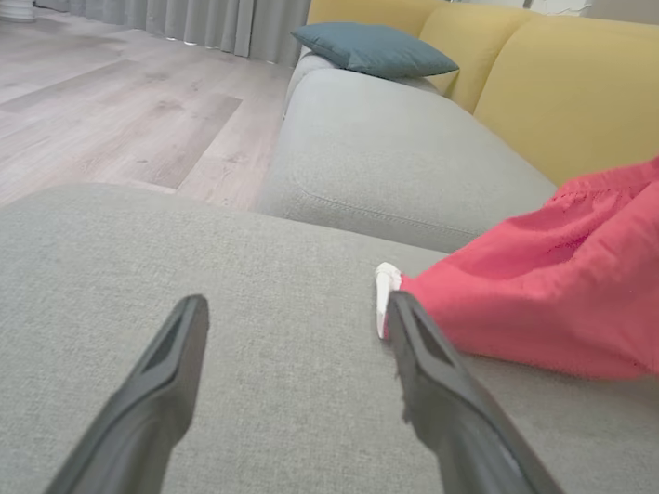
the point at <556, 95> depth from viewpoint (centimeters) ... 113.3
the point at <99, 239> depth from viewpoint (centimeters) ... 34.7
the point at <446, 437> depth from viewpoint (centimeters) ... 7.7
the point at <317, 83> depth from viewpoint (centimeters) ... 129.9
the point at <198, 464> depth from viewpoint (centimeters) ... 20.2
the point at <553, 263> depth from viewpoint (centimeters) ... 32.3
